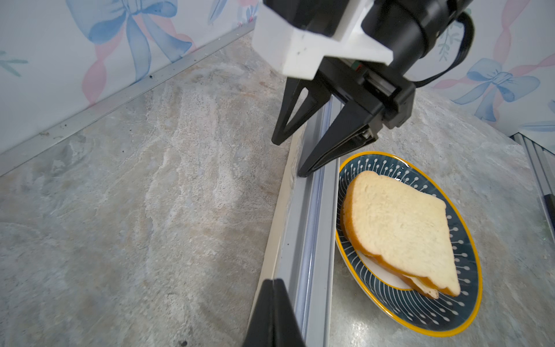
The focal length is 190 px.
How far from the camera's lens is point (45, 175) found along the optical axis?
0.628ft

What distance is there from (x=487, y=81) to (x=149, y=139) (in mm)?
802

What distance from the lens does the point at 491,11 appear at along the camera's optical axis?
0.445 metres

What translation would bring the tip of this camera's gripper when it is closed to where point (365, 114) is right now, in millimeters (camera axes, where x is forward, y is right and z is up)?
(43, 66, 92)

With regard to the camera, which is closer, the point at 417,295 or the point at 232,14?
the point at 417,295

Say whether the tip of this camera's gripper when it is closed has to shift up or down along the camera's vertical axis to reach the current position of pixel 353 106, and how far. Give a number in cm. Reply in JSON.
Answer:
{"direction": "up", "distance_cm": 9.9}

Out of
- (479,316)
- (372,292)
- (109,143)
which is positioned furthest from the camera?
(479,316)

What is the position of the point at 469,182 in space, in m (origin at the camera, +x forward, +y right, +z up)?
(0.381, 0.384, -0.010)

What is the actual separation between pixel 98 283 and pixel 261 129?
23.9cm

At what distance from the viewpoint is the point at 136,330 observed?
158 millimetres

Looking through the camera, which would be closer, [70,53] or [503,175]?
[70,53]

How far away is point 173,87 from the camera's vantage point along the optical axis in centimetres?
28.7

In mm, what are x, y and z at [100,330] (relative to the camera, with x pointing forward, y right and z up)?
(152, -136, -113)

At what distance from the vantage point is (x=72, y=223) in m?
0.179

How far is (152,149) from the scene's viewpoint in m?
0.233

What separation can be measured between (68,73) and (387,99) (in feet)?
1.082

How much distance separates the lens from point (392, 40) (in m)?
0.132

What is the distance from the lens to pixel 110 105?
0.249 meters

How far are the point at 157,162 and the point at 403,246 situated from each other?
0.953 feet

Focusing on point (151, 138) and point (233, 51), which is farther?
point (233, 51)

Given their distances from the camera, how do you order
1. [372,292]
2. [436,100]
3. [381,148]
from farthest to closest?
[436,100] > [381,148] > [372,292]

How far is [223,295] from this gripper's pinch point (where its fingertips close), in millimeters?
114

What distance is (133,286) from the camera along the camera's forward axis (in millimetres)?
170

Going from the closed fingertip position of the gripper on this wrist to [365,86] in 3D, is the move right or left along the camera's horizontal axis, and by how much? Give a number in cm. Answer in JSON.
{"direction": "right", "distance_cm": 6.7}

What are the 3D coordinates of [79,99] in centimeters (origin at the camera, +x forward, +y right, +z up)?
(24.3, -24.3, 9.1)

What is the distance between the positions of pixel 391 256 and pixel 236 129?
0.785 ft

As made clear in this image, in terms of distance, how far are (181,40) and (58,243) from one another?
318 mm
